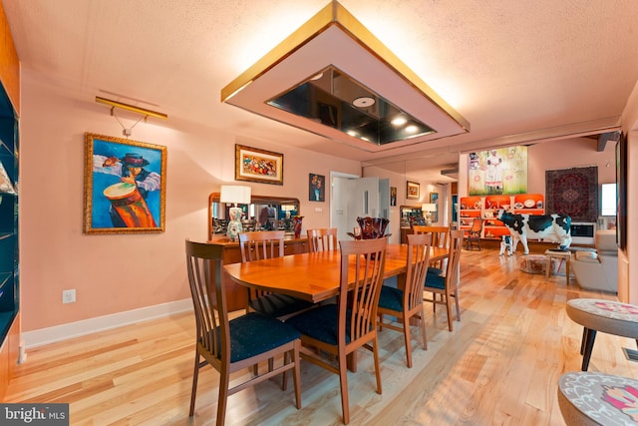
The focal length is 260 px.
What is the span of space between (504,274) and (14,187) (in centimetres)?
643

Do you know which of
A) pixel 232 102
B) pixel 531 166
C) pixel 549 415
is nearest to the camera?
pixel 549 415

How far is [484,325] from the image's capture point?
2678 mm

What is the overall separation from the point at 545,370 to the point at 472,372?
547 mm

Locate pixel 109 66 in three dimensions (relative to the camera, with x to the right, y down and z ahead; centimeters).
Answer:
(-163, -114, 204)

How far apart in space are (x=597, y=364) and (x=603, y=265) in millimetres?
2721

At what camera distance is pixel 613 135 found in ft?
17.9

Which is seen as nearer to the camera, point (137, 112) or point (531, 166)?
point (137, 112)

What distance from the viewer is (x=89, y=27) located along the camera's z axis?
1624mm

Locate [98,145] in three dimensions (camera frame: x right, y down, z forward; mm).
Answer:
(-2173, -667, 2586)

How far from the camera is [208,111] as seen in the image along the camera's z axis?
2.92 metres

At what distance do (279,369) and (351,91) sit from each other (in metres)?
2.05

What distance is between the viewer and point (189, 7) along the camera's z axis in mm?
1456

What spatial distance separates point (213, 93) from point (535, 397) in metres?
3.38

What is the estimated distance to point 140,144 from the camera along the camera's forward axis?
9.27ft

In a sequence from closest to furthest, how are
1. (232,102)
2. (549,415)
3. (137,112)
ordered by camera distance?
(549,415), (232,102), (137,112)

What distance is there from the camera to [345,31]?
1.39 meters

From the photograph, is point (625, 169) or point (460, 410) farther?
point (625, 169)

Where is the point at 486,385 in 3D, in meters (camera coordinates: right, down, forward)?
(1.11, 1.14, 1.74)

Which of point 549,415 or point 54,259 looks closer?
point 549,415

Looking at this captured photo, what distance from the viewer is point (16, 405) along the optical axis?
1507 millimetres

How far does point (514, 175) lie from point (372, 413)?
311 inches

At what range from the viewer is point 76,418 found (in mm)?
1453
